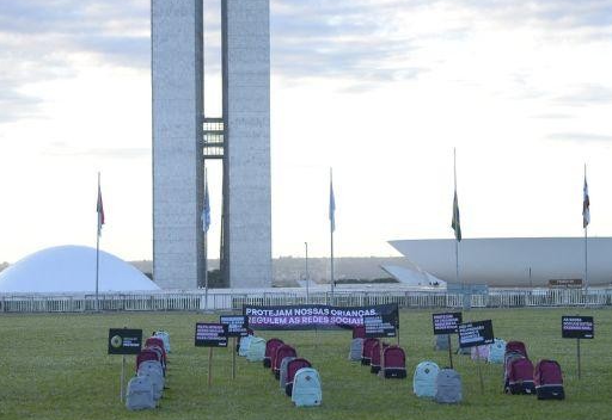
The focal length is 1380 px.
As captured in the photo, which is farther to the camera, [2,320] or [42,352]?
[2,320]

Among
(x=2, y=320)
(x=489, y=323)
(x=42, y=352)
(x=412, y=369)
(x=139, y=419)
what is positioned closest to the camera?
(x=139, y=419)

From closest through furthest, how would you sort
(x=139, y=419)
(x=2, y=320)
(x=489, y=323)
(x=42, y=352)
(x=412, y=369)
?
(x=139, y=419) < (x=489, y=323) < (x=412, y=369) < (x=42, y=352) < (x=2, y=320)

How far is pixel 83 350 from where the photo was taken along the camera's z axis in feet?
124

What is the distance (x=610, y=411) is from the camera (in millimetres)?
21906

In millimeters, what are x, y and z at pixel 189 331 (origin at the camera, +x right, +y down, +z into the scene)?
(-3979, 4143, 47242)

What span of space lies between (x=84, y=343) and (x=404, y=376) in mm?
15122

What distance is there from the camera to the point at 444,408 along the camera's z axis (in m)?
22.6

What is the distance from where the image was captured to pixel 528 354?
3365 centimetres

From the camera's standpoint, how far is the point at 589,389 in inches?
996

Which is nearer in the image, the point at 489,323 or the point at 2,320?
the point at 489,323

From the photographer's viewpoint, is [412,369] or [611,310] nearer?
[412,369]

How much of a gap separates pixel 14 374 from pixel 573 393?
12281 mm

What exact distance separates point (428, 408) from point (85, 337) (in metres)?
23.2

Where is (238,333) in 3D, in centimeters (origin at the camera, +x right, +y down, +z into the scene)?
(-138, 253, 2831)

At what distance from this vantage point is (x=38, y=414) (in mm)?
22330

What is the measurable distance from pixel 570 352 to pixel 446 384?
11.6 meters

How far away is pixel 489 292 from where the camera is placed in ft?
222

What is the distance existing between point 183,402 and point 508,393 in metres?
5.85

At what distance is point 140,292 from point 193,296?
21.5 feet

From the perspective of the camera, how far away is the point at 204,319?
56.0m

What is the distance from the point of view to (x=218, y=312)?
6278 cm

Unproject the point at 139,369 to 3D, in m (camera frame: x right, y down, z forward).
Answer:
(-3.03, 2.90, 25.17)
